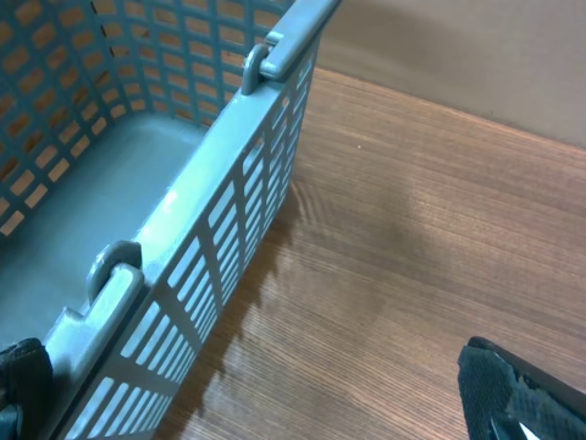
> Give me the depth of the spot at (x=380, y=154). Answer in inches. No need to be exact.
19 inches
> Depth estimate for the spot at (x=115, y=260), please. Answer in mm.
121 millimeters
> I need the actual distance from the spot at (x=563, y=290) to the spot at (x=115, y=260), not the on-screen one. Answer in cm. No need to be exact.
44 centimeters
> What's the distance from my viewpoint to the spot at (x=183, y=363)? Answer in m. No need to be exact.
0.30 meters
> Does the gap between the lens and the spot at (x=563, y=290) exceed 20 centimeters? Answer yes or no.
Yes
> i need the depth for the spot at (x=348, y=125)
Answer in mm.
512 millimeters
